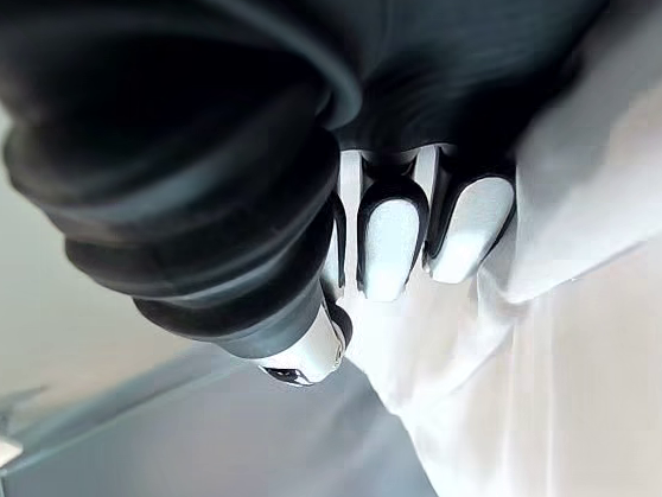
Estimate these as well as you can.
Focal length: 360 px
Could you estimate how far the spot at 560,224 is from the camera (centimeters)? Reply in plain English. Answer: In this image, the depth of the spot at 560,224 is roughly 9.2 cm.
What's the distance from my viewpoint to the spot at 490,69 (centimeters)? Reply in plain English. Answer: The z-distance from the camera to the spot at 490,69 is 7.4 cm.
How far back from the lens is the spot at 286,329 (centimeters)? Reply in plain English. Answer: The spot at 286,329 has a depth from the camera of 7.8 cm.
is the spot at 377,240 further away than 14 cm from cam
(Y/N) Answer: N.
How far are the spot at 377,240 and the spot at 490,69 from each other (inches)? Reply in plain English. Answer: Between the spot at 377,240 and the spot at 490,69, the distance is 1.6 in.
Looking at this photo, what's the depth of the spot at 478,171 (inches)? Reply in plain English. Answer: The spot at 478,171 appears at a camera distance of 3.3 in.
